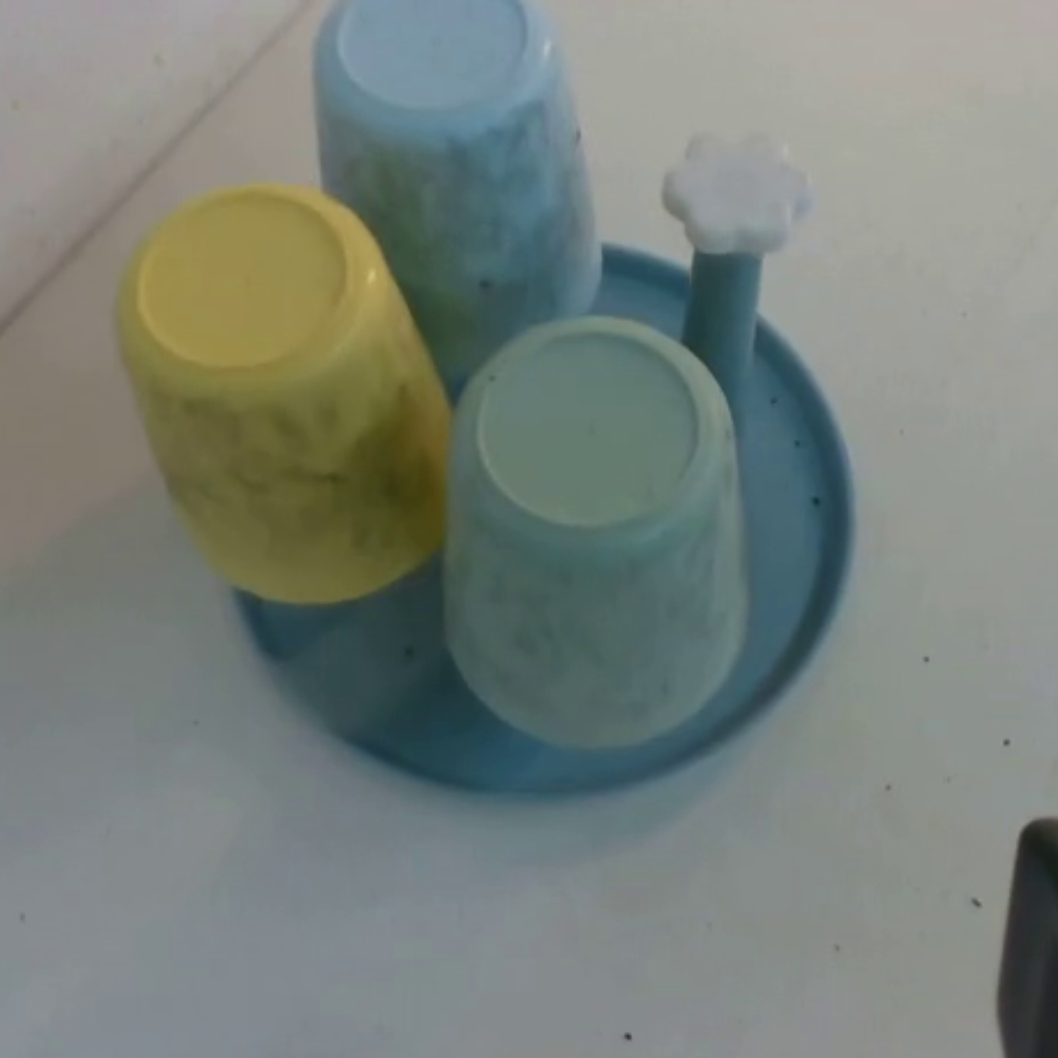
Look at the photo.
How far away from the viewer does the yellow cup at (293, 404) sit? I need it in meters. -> The camera is separated from the yellow cup at (293, 404) by 0.291 meters.
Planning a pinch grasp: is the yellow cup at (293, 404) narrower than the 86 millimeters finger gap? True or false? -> true
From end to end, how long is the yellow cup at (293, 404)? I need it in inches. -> Measured end to end, the yellow cup at (293, 404) is approximately 3.9 inches.
